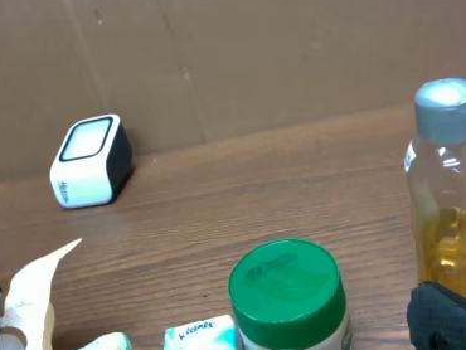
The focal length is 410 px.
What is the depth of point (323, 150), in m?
0.528
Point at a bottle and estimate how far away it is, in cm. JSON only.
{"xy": [451, 160], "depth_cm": 21.1}
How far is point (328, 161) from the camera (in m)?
0.499
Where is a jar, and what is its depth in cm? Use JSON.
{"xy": [286, 286], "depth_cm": 23.1}
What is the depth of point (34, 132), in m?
0.708
